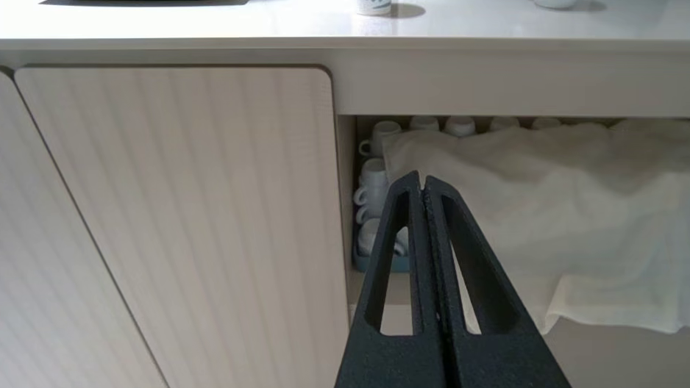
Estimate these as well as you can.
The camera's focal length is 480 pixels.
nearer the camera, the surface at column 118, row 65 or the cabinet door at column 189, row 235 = surface at column 118, row 65
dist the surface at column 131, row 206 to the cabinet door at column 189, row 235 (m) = 0.096
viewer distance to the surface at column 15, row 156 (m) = 0.727
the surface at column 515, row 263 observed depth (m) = 0.873
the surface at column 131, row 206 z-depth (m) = 0.762
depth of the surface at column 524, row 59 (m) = 0.580
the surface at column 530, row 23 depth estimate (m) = 0.613
